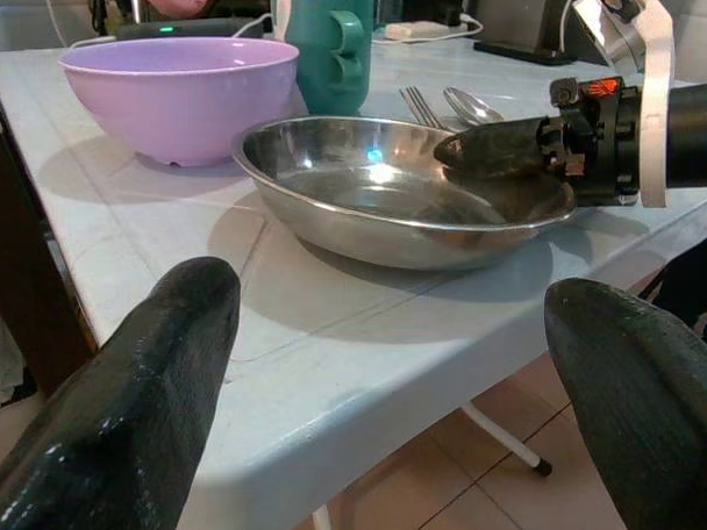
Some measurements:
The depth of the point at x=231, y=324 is 3.8 inches.
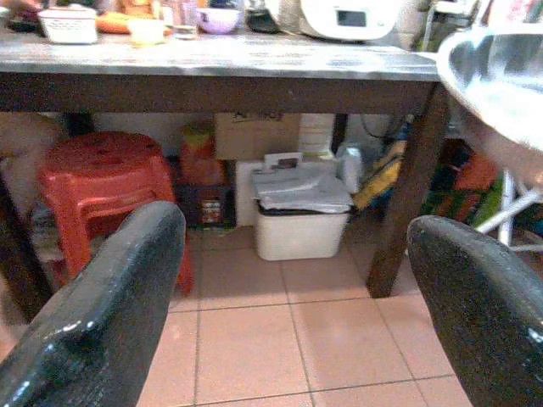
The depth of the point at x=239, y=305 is 42.0 inches.
